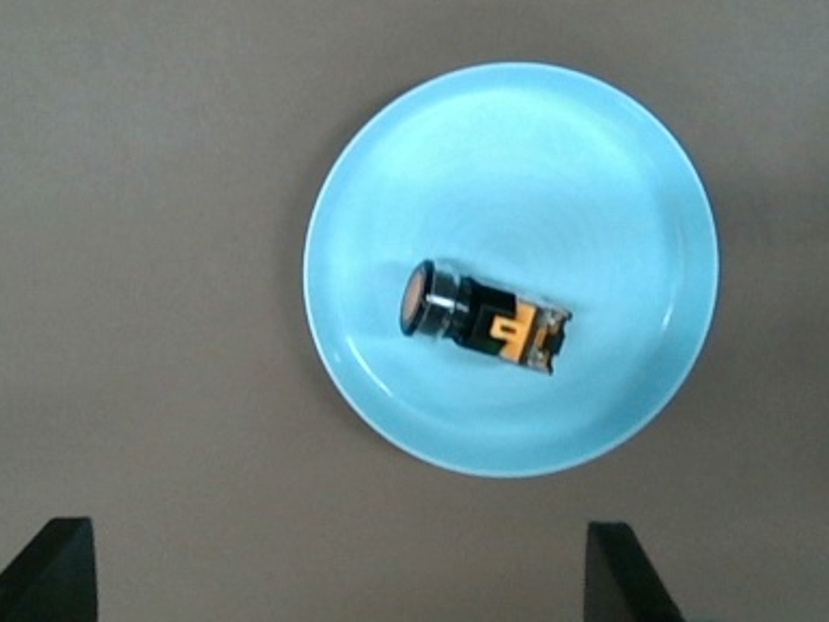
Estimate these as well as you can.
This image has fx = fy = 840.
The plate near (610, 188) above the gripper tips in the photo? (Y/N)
Y
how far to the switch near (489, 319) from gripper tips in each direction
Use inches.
2.0 inches to the right, 0.7 inches up, 7.6 inches forward
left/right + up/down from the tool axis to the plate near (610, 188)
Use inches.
4.3 inches to the right, 2.8 inches up
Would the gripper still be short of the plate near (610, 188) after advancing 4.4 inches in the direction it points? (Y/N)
Y
